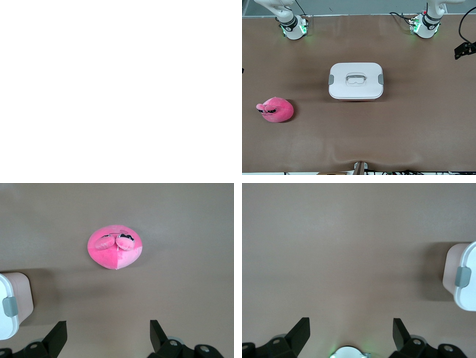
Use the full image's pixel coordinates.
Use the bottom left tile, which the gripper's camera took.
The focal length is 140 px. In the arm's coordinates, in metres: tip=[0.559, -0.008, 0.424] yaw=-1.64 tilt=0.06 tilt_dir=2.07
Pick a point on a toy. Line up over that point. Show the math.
Toy: at (114, 251)
Spot straight below the gripper: (119, 270)
Offset right in the picture: about -0.010 m
Offset up in the picture: about 0.080 m
Picture right, in the arm's axes = (cos(yaw), sin(yaw)) = (cos(-1.64), sin(-1.64)) = (-0.069, -0.998)
Picture up, in the arm's axes = (-sin(yaw), cos(yaw)) = (0.998, -0.069)
Move = offset right * picture right + offset up * picture up = -0.010 * (-0.069, -0.998) + 0.080 * (0.998, -0.069) = (0.081, 0.004) m
New position = tip + move = (0.559, -0.008) + (0.081, 0.004) = (0.640, -0.004) m
Distance to move = sqrt(0.081^2 + 0.004^2) = 0.081 m
Lined up already (within 0.02 m)? 0.081 >= 0.02, so no
